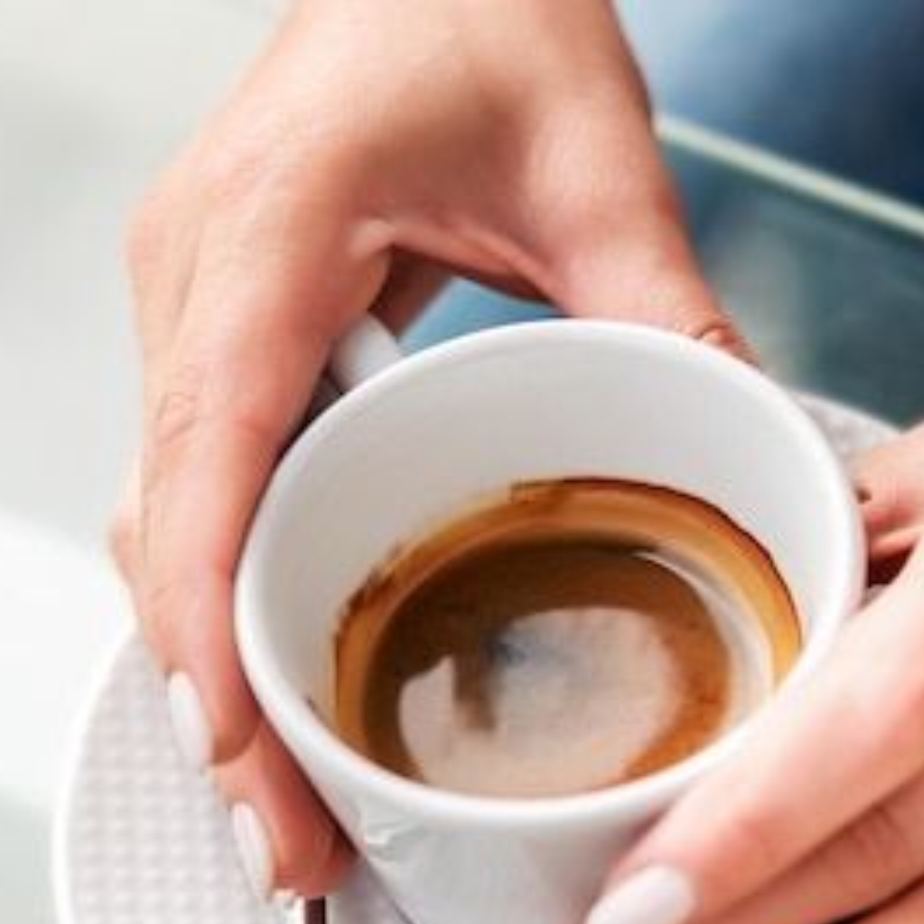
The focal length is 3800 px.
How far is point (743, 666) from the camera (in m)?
0.52
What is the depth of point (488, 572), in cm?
51.8
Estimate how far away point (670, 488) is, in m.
0.50
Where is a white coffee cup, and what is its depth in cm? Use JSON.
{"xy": [460, 467], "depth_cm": 49.4}
